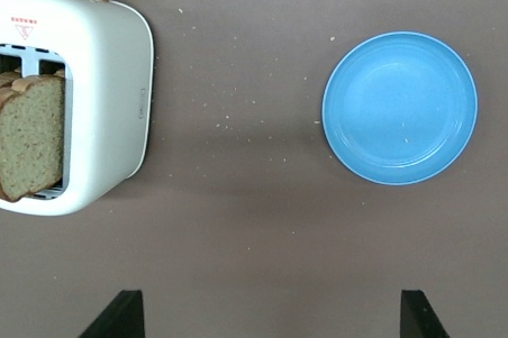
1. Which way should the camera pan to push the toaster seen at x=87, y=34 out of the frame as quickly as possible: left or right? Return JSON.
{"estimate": "right"}
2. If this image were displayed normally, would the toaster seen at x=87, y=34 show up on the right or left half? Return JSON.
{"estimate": "left"}
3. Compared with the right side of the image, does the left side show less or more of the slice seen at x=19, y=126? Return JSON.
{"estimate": "more"}
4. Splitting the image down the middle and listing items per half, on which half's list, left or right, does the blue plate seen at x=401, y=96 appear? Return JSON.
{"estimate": "right"}
